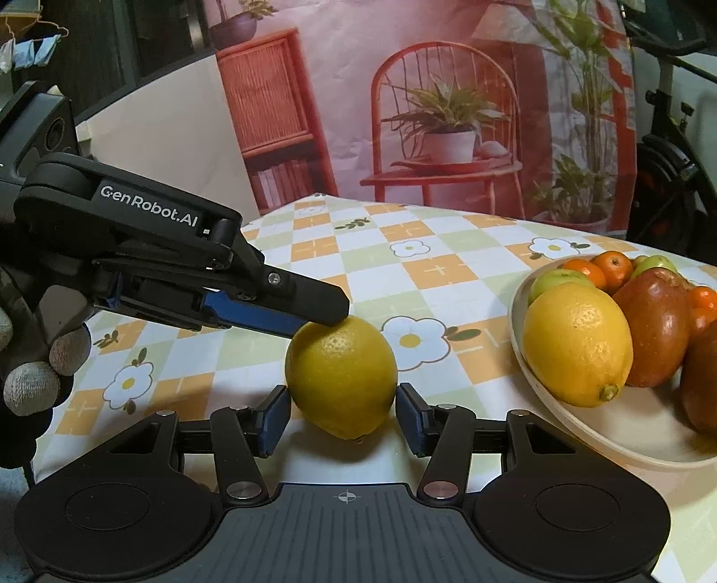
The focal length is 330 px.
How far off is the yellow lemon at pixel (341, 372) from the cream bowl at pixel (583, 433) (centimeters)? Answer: 10.9
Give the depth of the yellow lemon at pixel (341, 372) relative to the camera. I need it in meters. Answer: 0.125
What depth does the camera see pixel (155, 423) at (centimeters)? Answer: 7.7
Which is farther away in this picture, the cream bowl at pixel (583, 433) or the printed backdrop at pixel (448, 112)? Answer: printed backdrop
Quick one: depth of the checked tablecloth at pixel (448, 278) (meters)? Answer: 0.275
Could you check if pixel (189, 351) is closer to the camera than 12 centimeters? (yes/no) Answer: no
